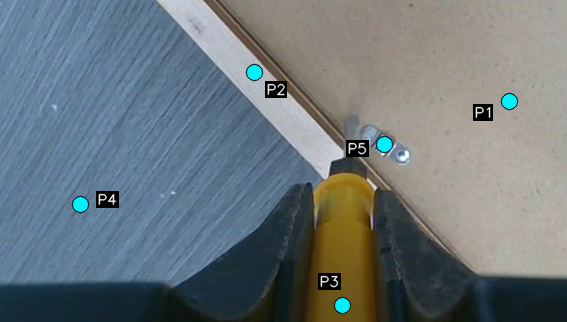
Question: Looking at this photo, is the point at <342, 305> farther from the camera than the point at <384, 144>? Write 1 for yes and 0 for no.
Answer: 0

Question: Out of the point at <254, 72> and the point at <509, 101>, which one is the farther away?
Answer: The point at <254, 72>

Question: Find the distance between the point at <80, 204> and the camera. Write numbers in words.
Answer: Two hundred ninety-two millimetres

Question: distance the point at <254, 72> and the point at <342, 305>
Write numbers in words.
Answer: One hundred forty-one millimetres

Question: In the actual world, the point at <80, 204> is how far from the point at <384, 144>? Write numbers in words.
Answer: One hundred sixty-six millimetres

